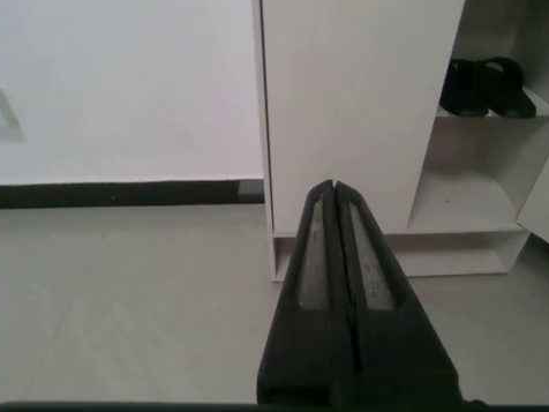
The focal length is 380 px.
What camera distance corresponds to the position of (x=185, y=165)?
0.88m

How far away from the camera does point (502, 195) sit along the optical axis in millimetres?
737

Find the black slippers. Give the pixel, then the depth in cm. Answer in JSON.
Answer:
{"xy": [489, 87], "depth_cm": 62.6}

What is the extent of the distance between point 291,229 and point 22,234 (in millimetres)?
650

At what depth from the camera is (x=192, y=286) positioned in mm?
771

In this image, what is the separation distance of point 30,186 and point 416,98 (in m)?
0.86

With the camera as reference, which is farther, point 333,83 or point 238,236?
point 238,236

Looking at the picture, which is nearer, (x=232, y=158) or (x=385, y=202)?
(x=385, y=202)

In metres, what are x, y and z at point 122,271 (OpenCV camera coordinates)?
(-0.312, 0.136, 0.808)

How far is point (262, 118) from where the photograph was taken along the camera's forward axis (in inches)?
20.00

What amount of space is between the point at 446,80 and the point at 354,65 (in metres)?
0.25

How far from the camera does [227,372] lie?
2.099 ft

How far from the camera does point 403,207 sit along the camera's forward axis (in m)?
0.62

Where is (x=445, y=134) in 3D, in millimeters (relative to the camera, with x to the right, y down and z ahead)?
(387, -162, 829)

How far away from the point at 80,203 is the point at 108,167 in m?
0.13

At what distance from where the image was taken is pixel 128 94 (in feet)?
2.56

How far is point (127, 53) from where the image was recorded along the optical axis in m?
0.73
